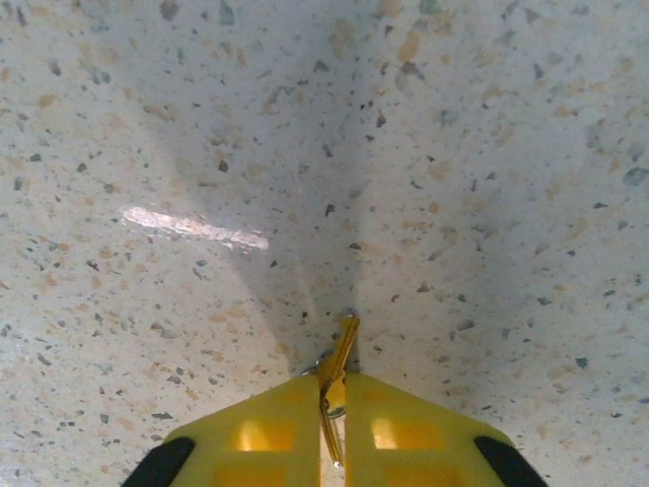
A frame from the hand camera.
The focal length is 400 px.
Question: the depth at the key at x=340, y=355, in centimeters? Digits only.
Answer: 8.8

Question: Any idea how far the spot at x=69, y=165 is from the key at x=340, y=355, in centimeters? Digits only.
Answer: 6.9

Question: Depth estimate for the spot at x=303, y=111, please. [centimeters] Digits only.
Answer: 7.0

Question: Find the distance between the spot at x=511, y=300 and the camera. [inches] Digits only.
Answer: 3.2

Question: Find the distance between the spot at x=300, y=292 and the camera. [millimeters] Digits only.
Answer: 85

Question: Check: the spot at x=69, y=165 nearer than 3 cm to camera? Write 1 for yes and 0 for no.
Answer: 0

